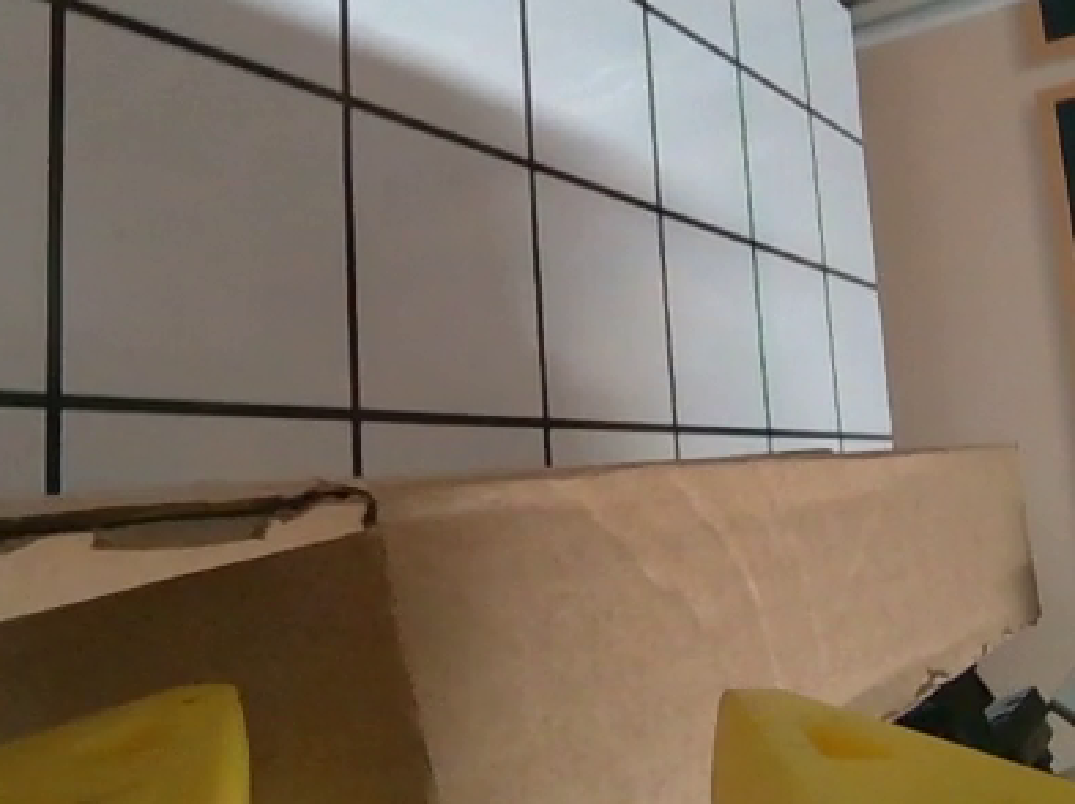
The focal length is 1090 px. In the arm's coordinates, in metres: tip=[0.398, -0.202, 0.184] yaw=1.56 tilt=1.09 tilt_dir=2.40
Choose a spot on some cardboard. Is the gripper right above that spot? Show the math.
Cardboard: at (482, 668)
Where the gripper would land: (385, 732)
Offset right in the picture ≈ 0.013 m
Offset up in the picture ≈ 0.005 m
Picture right, in the arm's axes = (cos(yaw), sin(yaw)) = (cos(1.56), sin(1.56)) = (0.011, 1.000)
Picture up, in the arm's axes = (-sin(yaw), cos(yaw)) = (-1.000, 0.011)
Move = offset right × picture right + offset up × picture up = 0.013 × (0.011, 1.000) + 0.005 × (-1.000, 0.011) = (-0.005, 0.013) m
Goal = tip + move = (0.398, -0.202) + (-0.005, 0.013) = (0.393, -0.189) m
Length of the move = √((-0.005)² + 0.013²) = 0.014 m
Lined up (within 0.02 m)? 0.014 < 0.02, so yes
